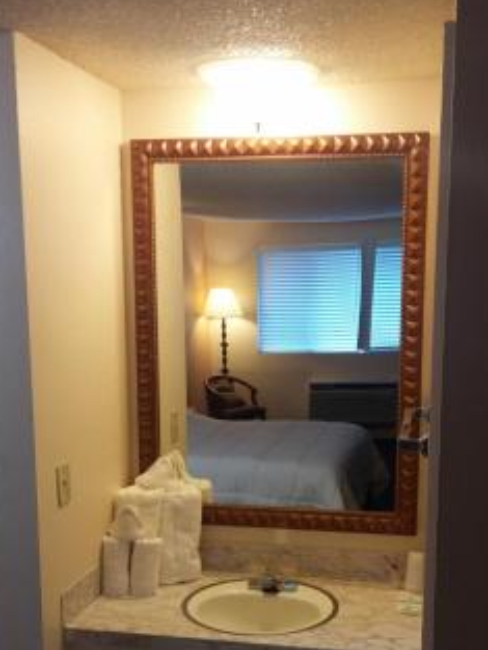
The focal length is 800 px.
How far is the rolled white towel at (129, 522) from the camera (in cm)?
235.2
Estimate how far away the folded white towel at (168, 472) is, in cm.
247.3
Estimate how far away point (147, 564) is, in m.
2.342
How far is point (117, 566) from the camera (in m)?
2.348
